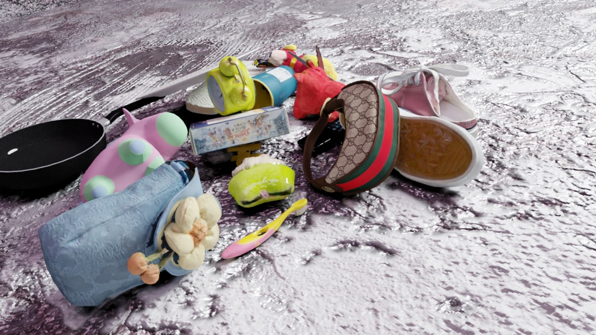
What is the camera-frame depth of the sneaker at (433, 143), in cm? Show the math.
Edges: (395, 161), (483, 161)
True span parallel to the image plane ≈ 12.1 cm
Span in pixels = 483 - 395 = 88 px
Focal length ≈ 540 px
Depth = focal length × true span / span in pixels = 540 × 12.1 / 88 = 74.2 cm
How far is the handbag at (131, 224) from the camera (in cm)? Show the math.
Edges: (46, 268), (203, 191)
True span parallel to the image plane ≈ 19.1 cm
Span in pixels = √((203 - 46)² + (268 - 191)²) = 175 px
Depth = focal length × true span / span in pixels = 540 × 19.1 / 175 = 58.9 cm
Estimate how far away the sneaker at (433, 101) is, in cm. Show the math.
Edges: (377, 82), (476, 119)
True span parallel to the image plane ≈ 16.6 cm
Span in pixels = √((476 - 377)² + (119 - 82)²) = 106 px
Depth = focal length × true span / span in pixels = 540 × 16.6 / 106 = 84.6 cm
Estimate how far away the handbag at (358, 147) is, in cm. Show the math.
Edges: (351, 82), (351, 194)
True span parallel to the image plane ≈ 15.1 cm
Span in pixels = 194 - 82 = 112 px
Depth = focal length × true span / span in pixels = 540 × 15.1 / 112 = 72.8 cm
